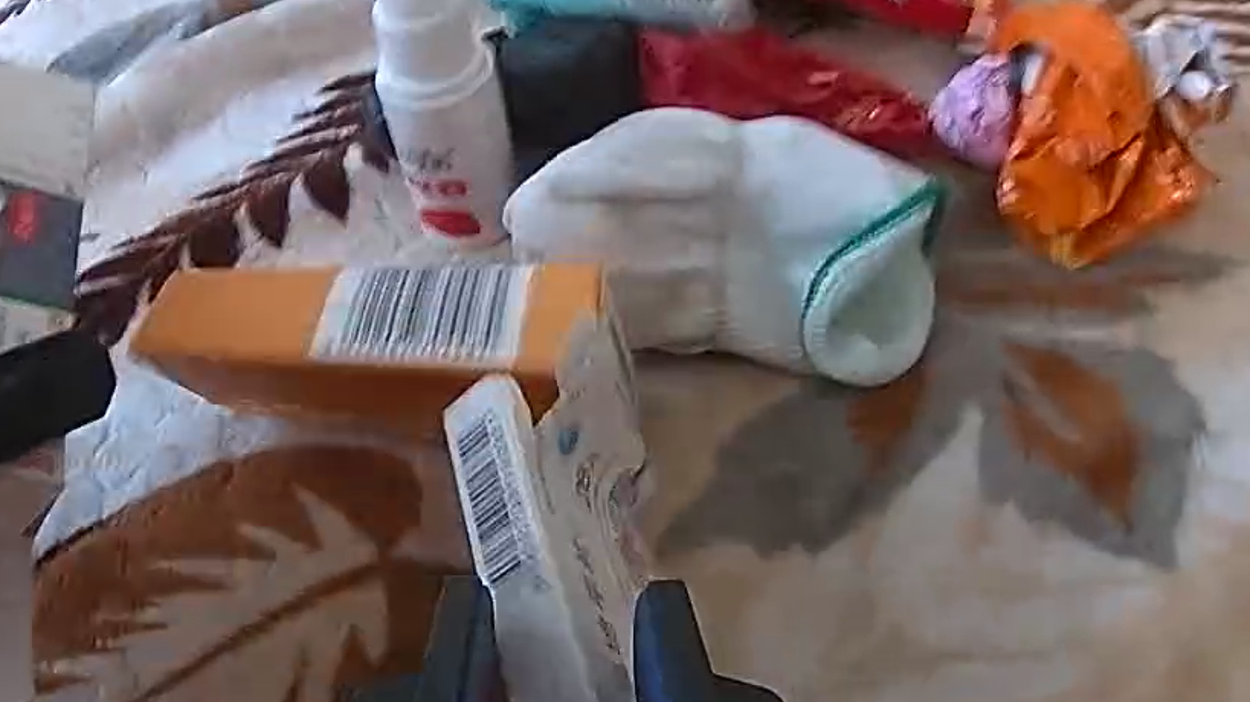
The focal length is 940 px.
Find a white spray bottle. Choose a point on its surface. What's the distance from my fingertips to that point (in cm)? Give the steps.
Where the fingertips would meet: at (560, 617), depth: about 12.9 cm
White spray bottle: at (434, 101), depth: about 21.7 cm
Forward = object depth - fingertip depth = 21.7 - 12.9 = 8.8 cm
Right of the fingertips: about -2.9 cm
Down from the fingertips: about -9.8 cm
Straight-line distance = sqrt(forward^2 + right^2 + down^2) = sqrt(8.8^2 + (-2.9)^2 + (-9.8)^2) = 13.5 cm
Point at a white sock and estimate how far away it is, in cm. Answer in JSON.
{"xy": [724, 238], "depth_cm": 19.8}
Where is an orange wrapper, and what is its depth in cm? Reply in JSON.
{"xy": [1090, 139], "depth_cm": 19.0}
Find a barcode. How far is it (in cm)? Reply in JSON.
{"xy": [499, 504], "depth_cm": 13.9}
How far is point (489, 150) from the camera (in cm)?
23.3
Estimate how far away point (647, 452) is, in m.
0.20
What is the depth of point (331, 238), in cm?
26.9
